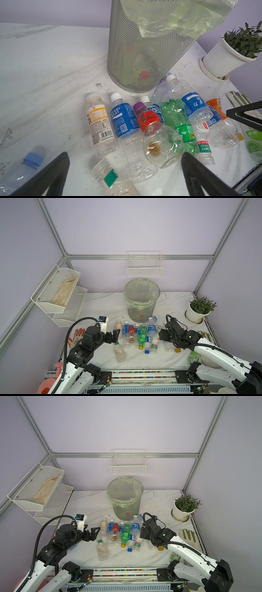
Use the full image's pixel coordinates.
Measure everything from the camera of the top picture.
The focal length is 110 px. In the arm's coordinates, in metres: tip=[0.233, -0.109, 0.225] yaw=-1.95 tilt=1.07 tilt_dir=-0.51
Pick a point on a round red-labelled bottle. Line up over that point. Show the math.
Round red-labelled bottle: at (159, 143)
Where the gripper would land: (105, 168)
Offset right in the picture ≈ 0.103 m
Offset up in the picture ≈ 0.039 m
Picture right, in the arm's axes = (cos(yaw), sin(yaw)) = (cos(-1.95), sin(-1.95)) = (-0.370, -0.929)
Picture up, in the arm's axes = (-sin(yaw), cos(yaw)) = (0.929, -0.370)
Move = offset right × picture right + offset up × picture up = 0.103 × (-0.370, -0.929) + 0.039 × (0.929, -0.370) = (-0.002, -0.110) m
New position = tip + move = (0.233, -0.109) + (-0.002, -0.110) = (0.231, -0.219) m
Distance to move = √((-0.002)² + (-0.110)²) = 0.110 m
Lined up already (within 0.02 m)? 0.110 ≥ 0.02, so no
